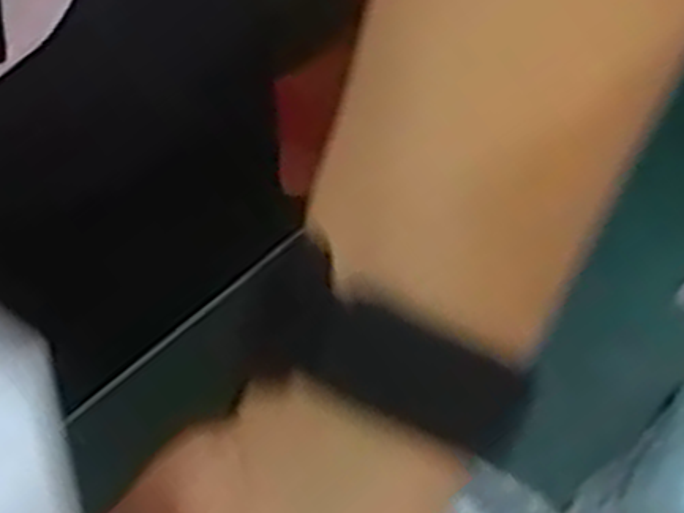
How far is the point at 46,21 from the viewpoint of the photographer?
0.45 m

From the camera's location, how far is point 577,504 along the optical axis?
0.48 m

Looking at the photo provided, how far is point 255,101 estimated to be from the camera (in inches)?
28.23

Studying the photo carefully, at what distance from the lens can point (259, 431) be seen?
0.903 feet

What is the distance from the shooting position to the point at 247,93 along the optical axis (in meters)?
0.71

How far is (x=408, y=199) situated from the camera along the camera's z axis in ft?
0.86
